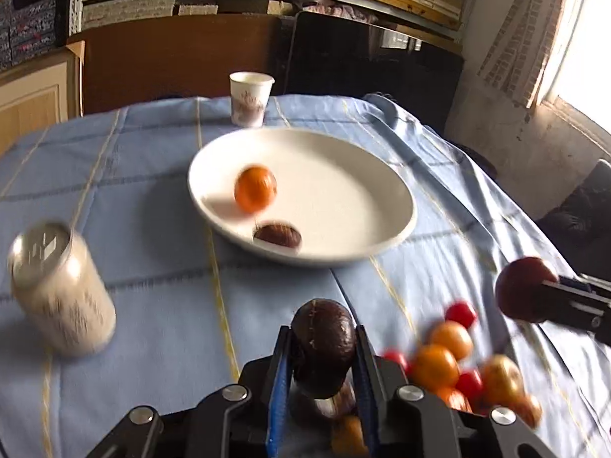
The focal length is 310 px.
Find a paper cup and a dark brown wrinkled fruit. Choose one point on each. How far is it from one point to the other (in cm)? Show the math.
Paper cup: at (250, 96), depth ≈ 42.1 cm
Dark brown wrinkled fruit: at (323, 337), depth ≈ 10.5 cm
Difference across the image ≈ 30.6 cm
Depth difference = 42.1 - 10.5 = 31.6 cm
Total distance = √(difference across the image² + depth difference²) = √(30.6² + 31.6²) = 44.0 cm
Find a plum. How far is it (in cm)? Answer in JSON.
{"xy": [524, 288], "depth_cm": 13.1}
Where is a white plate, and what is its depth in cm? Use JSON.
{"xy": [360, 212], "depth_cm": 35.7}
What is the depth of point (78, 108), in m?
0.77
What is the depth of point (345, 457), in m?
0.18
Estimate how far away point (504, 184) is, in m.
1.39
